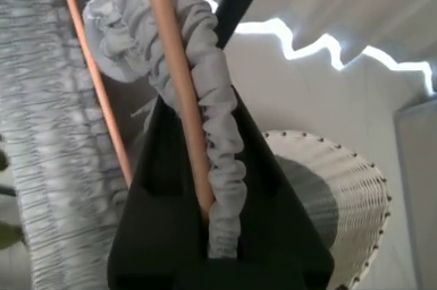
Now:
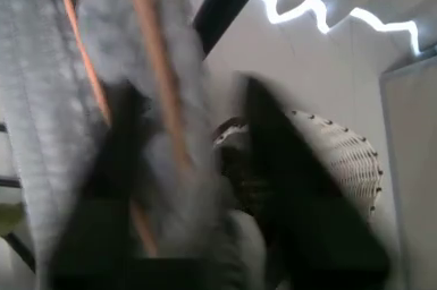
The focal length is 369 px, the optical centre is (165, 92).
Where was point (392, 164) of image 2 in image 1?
[406, 198]
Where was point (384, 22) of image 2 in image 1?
[397, 61]
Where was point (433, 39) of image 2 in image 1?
out of view
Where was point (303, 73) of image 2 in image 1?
[317, 107]
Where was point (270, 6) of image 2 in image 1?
[286, 43]
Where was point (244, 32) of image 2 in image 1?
[260, 66]
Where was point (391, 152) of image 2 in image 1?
[405, 188]
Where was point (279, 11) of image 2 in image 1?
[295, 48]
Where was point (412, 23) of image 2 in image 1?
[426, 63]
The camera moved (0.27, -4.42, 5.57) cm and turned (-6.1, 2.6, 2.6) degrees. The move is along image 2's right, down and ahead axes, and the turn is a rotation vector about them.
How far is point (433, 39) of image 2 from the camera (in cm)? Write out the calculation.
In image 1: out of view, so can't triangulate
Depth ≈ 132.2 cm
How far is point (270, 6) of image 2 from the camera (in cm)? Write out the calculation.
In image 1: (286, 43)
Lens distortion: small
Corrected for the turn = (286, 43) rotated by (6.1, -2.6, -2.6) degrees = (267, -2)
Disparity in y = -2 − 6 = -8 px, too small to triangulate
Depth ≈ 132.9 cm
